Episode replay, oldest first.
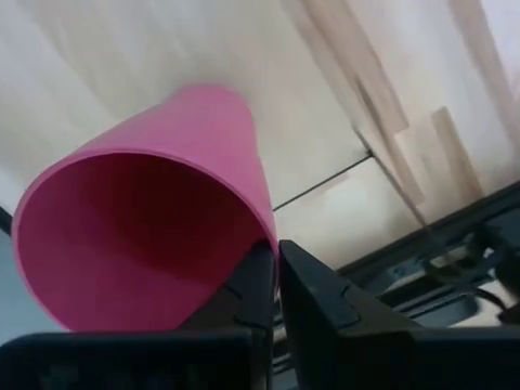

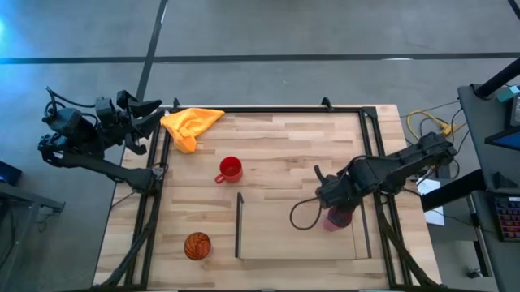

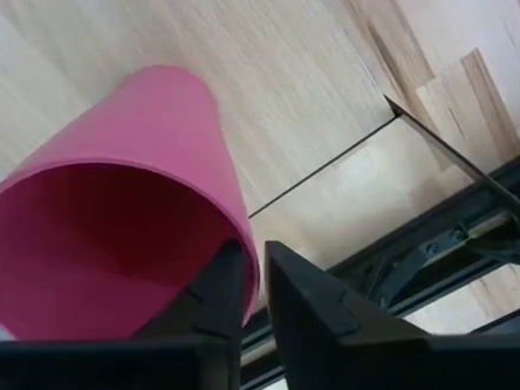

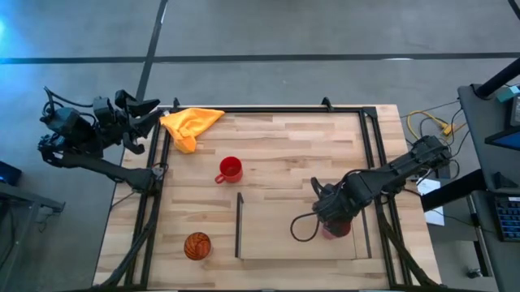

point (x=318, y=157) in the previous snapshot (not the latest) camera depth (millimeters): 251
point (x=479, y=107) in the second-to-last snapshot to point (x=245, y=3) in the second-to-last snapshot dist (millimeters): 180
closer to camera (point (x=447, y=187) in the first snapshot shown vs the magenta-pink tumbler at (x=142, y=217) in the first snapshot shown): magenta-pink tumbler at (x=142, y=217) in the first snapshot shown
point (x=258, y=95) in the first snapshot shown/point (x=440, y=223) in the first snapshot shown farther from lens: point (x=440, y=223) in the first snapshot shown
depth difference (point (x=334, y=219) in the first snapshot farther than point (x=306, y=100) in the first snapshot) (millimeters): 84
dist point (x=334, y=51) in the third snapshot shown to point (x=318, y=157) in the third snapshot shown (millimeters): 67
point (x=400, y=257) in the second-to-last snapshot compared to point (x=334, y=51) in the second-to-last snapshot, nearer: point (x=334, y=51) in the second-to-last snapshot
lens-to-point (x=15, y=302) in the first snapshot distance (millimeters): 1308
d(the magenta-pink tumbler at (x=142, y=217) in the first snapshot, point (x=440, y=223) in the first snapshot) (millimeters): 260
